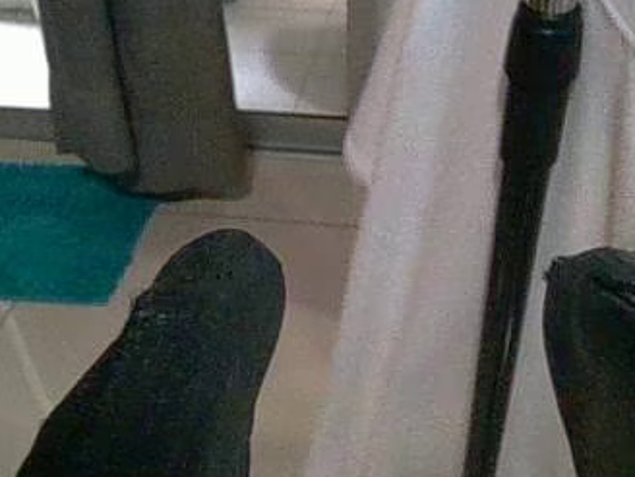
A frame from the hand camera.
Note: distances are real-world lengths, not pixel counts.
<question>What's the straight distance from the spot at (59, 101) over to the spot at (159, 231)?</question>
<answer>257 mm.</answer>
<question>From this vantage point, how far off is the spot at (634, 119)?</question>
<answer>344 mm.</answer>
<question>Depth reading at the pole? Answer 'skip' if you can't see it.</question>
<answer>372 mm.</answer>
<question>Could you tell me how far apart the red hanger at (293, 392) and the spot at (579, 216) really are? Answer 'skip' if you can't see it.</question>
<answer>skip</answer>
